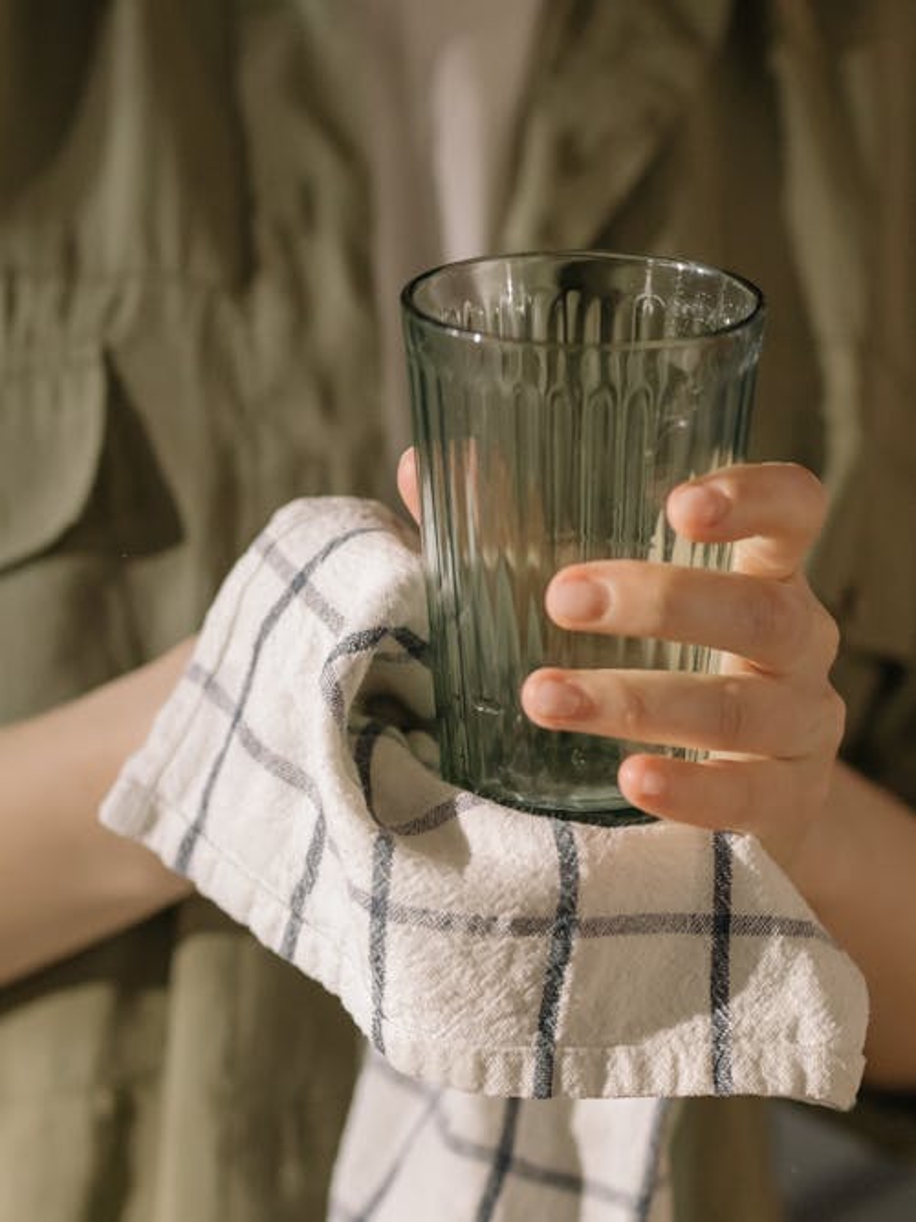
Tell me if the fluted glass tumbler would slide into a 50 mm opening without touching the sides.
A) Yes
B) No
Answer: B) No
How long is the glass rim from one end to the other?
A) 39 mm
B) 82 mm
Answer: B) 82 mm
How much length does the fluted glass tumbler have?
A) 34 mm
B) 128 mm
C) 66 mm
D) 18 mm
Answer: B) 128 mm
